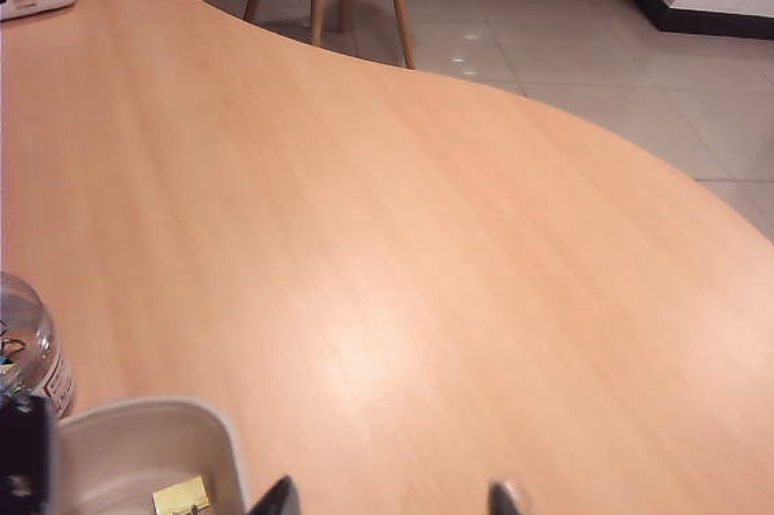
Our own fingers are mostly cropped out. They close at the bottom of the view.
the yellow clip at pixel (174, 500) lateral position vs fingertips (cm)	left 13.8
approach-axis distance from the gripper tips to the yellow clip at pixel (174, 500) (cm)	14.9
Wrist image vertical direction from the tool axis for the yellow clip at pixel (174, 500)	down
